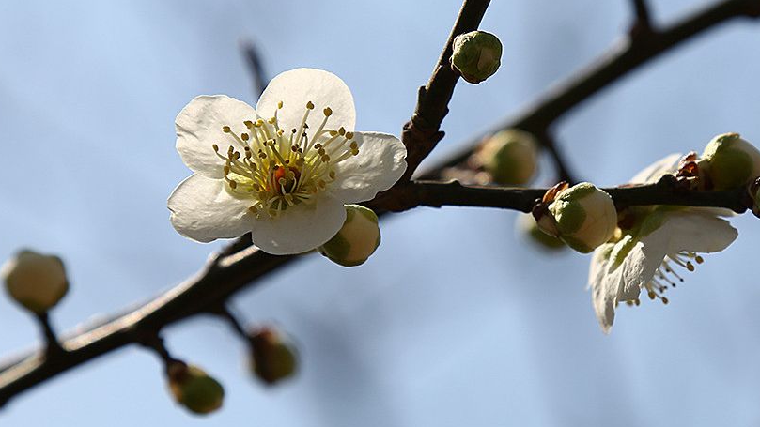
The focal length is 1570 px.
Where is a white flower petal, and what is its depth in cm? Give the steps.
Pixel: (308, 92)
Endpoints: (262, 93), (355, 105)
Size in the image = √((355 - 262)² + (105 - 93)²) = 94 px
Real size ≈ 1.0 cm
Distance = focal length · real size / size in the image = 1570 · 1.0 / 94 = 16.7 cm
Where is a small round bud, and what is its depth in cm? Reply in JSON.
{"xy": [583, 216], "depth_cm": 15.5}
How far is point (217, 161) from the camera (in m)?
0.18
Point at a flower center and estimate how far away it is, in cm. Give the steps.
Pixel: (284, 160)
Endpoints: (223, 176), (355, 142)
Size in the image = √((355 - 223)² + (176 - 142)²) = 136 px
Real size ≈ 1.5 cm
Distance = focal length · real size / size in the image = 1570 · 1.5 / 136 = 17.3 cm
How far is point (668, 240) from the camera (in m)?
0.16
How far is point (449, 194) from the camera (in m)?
0.16
